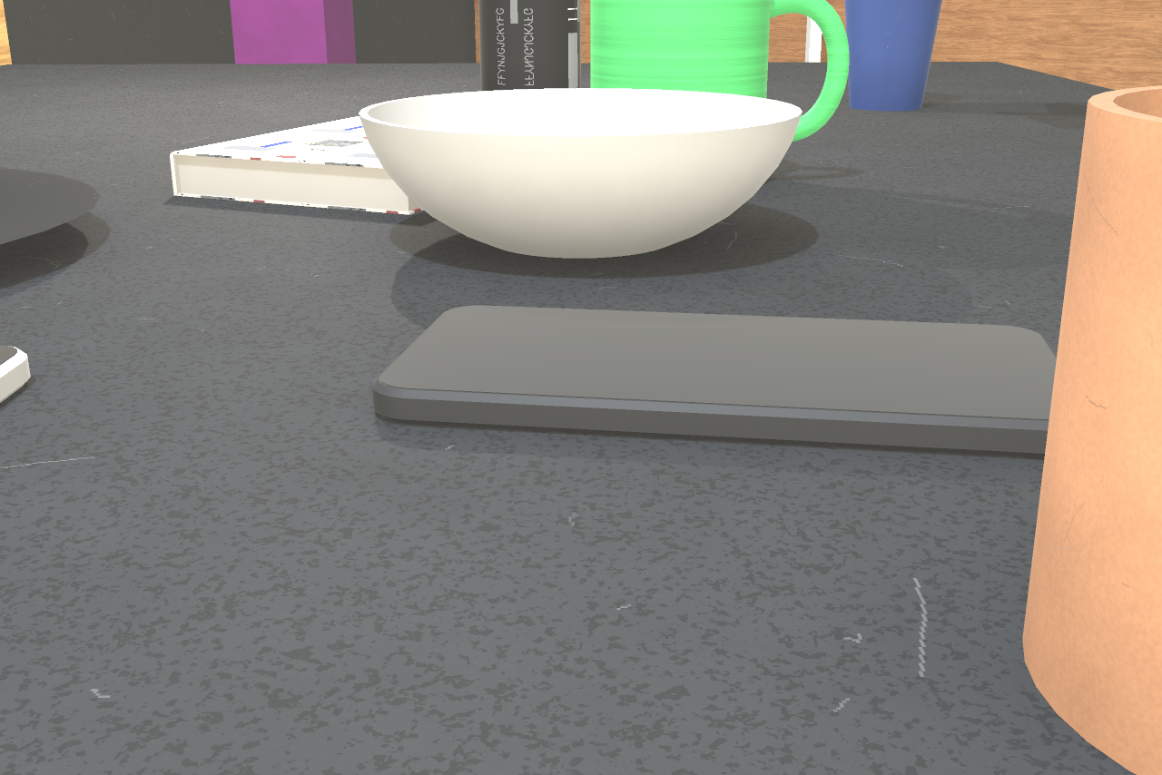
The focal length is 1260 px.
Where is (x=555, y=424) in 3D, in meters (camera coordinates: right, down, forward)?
(-0.006, 0.008, 0.272)

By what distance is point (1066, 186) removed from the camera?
0.574 meters

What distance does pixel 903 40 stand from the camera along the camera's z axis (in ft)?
2.793

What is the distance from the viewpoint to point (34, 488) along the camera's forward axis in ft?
0.806

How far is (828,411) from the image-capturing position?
0.263 meters

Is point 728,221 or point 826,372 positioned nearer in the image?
point 826,372

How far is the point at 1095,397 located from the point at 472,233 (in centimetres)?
29.8

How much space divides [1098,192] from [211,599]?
0.144m

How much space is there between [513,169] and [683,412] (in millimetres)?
149

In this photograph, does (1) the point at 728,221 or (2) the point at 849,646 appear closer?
(2) the point at 849,646

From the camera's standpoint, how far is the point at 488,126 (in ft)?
1.694

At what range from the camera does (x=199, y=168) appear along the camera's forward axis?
553mm

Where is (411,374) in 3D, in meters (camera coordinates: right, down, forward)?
(-0.039, -0.003, 0.287)

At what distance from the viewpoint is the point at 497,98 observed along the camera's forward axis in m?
0.519

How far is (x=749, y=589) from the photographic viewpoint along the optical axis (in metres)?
0.205

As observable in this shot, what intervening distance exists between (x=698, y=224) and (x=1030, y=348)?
0.484ft

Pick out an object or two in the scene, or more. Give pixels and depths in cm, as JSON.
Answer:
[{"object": "bowl", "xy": [580, 172], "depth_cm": 38.7}]

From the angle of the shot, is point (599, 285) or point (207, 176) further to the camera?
point (207, 176)
